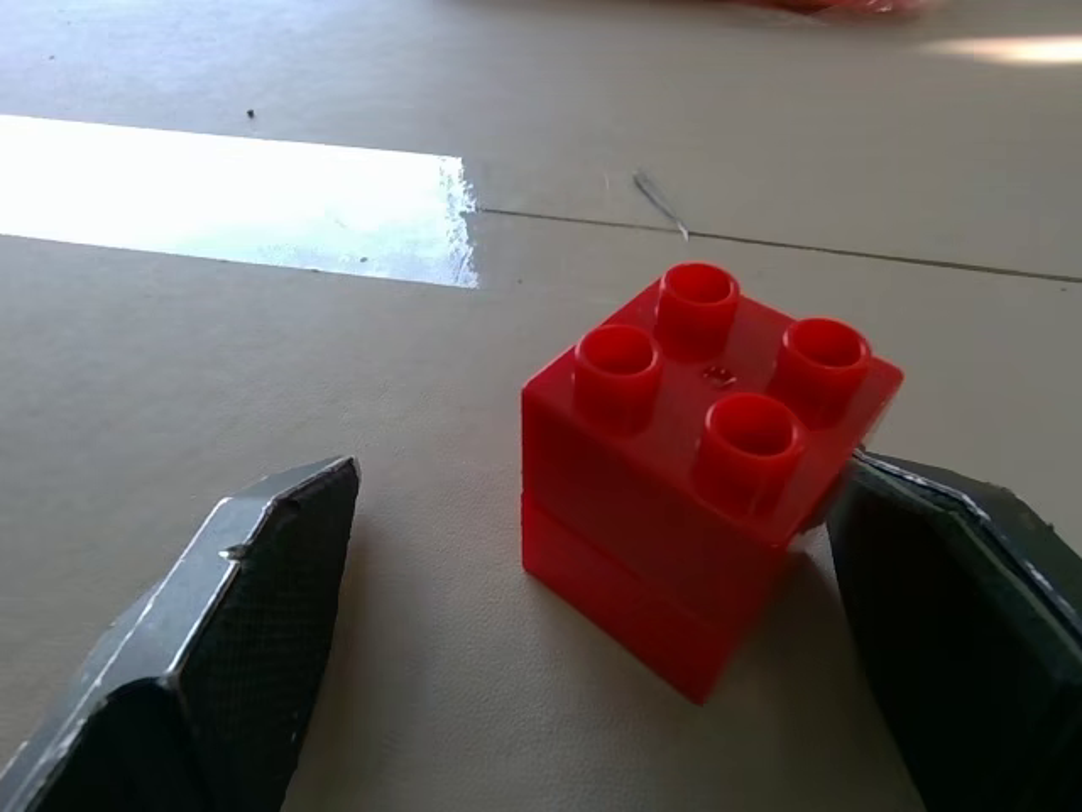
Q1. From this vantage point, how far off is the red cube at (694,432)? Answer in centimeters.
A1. 7.5

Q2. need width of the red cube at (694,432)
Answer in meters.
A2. 0.033

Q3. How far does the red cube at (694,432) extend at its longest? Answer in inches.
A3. 1.9

